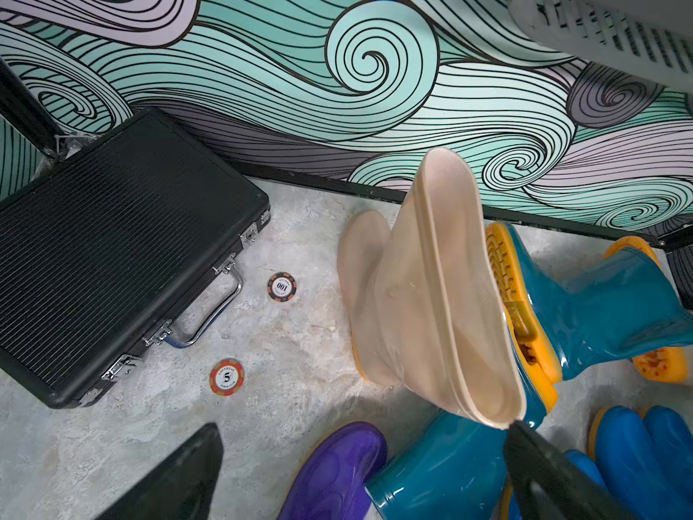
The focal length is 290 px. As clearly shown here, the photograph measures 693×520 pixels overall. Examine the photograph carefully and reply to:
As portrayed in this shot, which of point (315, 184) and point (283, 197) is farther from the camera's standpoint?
point (315, 184)

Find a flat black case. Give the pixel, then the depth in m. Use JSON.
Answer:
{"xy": [102, 252], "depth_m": 0.346}

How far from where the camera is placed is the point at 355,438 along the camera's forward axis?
337mm

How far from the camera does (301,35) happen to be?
331mm

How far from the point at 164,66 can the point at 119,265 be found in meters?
0.230

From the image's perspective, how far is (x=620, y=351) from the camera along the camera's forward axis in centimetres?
40.5

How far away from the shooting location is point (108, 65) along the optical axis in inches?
14.84

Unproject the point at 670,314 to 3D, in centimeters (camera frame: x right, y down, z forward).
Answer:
(50.8, 8.0, 42.3)

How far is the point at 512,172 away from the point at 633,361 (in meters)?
0.379

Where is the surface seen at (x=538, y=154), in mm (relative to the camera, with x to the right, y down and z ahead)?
(313, -160, 458)

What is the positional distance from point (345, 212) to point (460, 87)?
232 mm

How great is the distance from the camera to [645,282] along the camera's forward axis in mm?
442

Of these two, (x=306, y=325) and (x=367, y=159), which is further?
(x=367, y=159)

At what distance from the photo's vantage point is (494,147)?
1.485 feet

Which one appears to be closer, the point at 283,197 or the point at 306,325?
the point at 306,325

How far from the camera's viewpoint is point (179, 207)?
37.8 centimetres

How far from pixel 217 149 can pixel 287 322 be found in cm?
29.0

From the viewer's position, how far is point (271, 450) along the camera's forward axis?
356 mm
